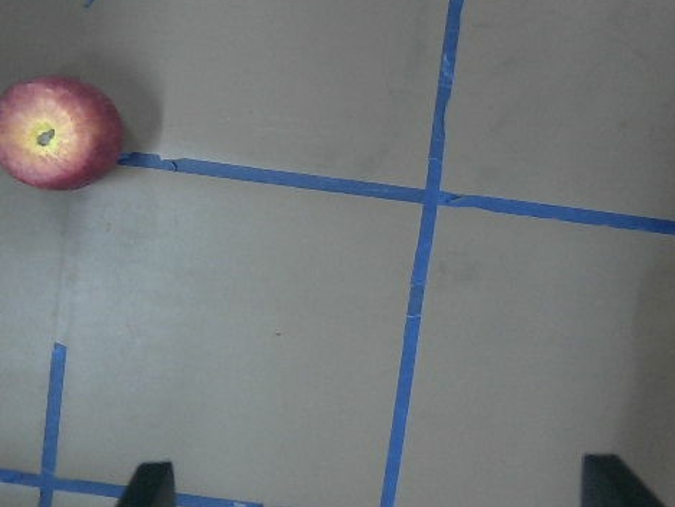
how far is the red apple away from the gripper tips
About 322 mm.
